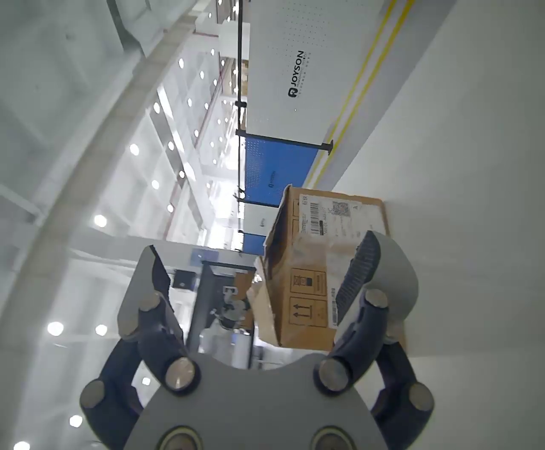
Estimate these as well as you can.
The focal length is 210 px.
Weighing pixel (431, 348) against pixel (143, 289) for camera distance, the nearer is pixel (143, 289).
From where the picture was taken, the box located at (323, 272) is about 263 mm away.
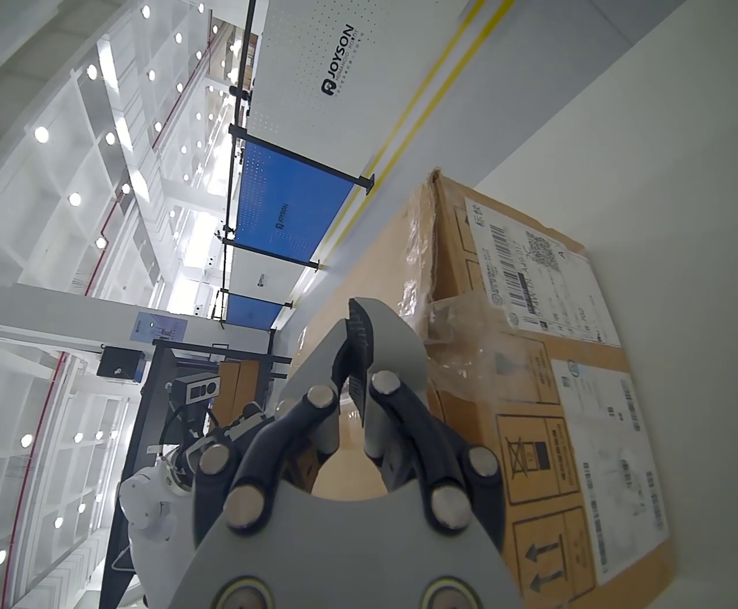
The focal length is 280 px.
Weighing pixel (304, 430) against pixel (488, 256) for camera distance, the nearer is pixel (304, 430).
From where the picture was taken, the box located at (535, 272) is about 146 mm away.
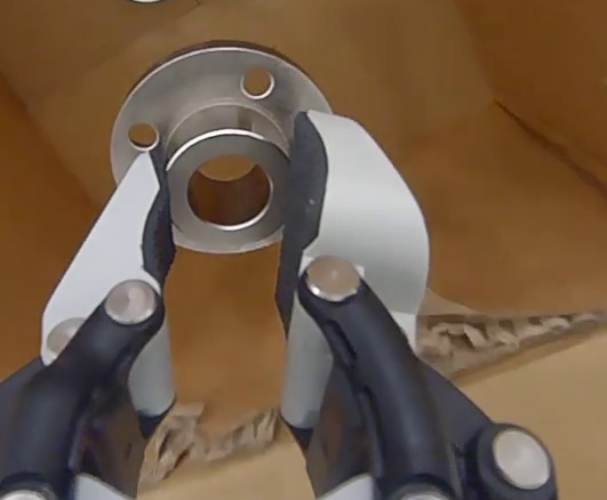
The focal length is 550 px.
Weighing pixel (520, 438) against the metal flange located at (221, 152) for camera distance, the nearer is pixel (520, 438).
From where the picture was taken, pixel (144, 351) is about 85 mm away.
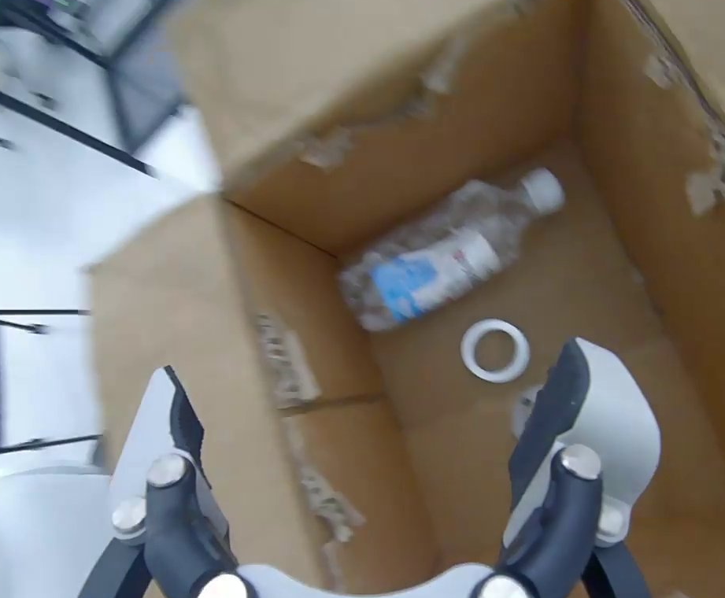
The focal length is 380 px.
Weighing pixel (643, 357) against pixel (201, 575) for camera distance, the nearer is pixel (201, 575).
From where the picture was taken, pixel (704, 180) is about 140 mm away.
